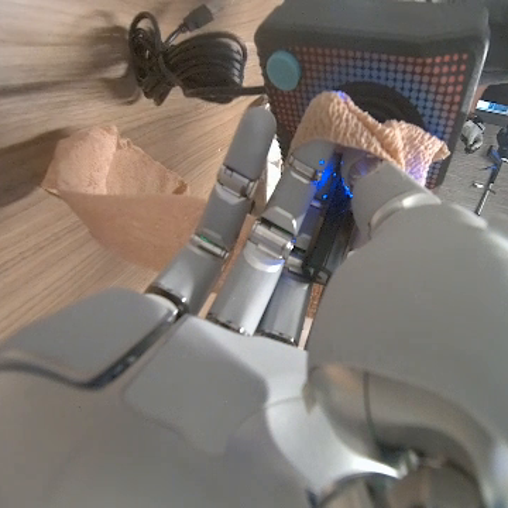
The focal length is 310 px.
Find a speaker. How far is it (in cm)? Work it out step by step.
Pixel: (416, 79)
Edges: (263, 76), (479, 76)
Size in the image = 479 − 263 = 216 px
True size ≈ 8.7 cm
Distance from the camera = focal length × true size ÷ size in the image = 310 × 8.7 ÷ 216 = 12.5 cm
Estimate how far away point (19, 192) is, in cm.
23.1
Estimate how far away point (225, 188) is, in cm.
11.6
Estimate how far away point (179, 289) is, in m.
0.100
